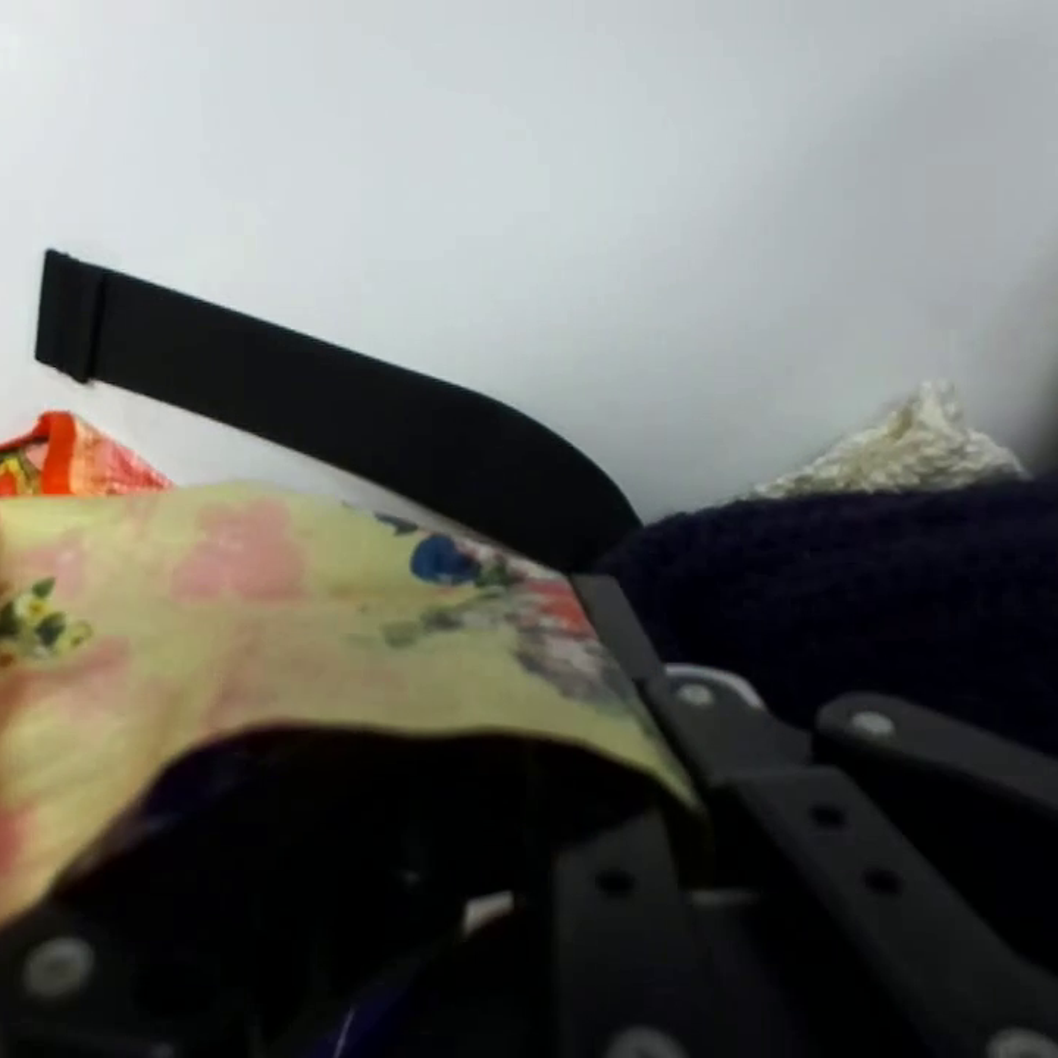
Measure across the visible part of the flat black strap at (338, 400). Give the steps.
True size: about 3.8 cm
Edge pixels: (316, 459), (357, 352)
Apparent size = sqrt((357 - 316)^2 + (459 - 352)^2) = 115 px
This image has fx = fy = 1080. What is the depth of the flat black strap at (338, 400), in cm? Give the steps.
Depth = focal length * true size / apparent size = 1080 * 3.8 / 115 = 35.7 cm
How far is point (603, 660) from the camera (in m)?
0.136
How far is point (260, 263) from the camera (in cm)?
32.0
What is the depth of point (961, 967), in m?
0.077
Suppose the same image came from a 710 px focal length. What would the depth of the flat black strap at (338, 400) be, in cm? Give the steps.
Depth = focal length * true size / apparent size = 710 * 3.8 / 115 = 23.5 cm
